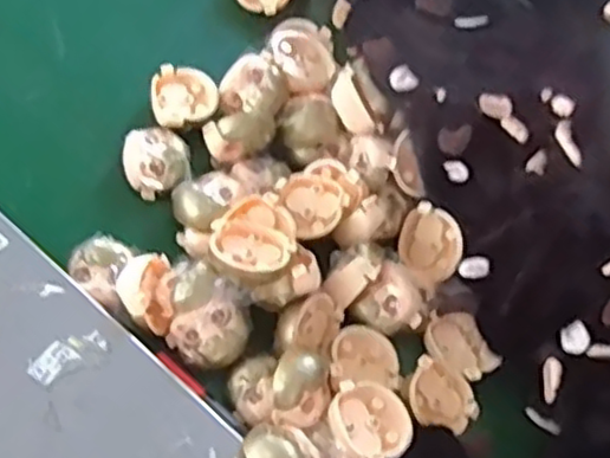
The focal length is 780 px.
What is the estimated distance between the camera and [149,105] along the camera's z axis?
55.9cm

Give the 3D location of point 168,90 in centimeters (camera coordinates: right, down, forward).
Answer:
(-9.8, -9.8, 56.1)

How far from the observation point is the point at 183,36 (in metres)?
0.61

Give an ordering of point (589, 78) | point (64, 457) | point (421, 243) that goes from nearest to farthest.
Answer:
point (64, 457)
point (589, 78)
point (421, 243)

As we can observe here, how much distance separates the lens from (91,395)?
1.410 feet

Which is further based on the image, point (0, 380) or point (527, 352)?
point (527, 352)

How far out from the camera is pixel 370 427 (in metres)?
0.46

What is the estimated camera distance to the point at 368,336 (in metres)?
0.50

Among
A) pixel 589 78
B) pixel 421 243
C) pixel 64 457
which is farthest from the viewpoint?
pixel 421 243

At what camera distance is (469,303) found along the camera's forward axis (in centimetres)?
51.7

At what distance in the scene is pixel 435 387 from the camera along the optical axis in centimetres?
49.5

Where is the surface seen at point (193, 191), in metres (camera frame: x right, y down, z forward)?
(-0.074, -0.025, 0.516)

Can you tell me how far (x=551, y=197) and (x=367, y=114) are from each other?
0.441 feet

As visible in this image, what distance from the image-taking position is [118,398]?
431 mm

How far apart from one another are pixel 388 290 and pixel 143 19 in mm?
281

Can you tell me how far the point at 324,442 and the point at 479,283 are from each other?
142 millimetres

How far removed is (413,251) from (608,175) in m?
0.13

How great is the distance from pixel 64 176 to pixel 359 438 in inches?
10.47

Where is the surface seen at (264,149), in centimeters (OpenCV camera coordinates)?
(-3.0, -5.5, 55.6)

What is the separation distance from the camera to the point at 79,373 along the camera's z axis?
43.5 cm

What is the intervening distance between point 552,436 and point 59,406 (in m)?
0.31

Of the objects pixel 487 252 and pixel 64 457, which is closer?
pixel 64 457

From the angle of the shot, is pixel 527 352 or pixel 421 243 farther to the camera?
pixel 421 243
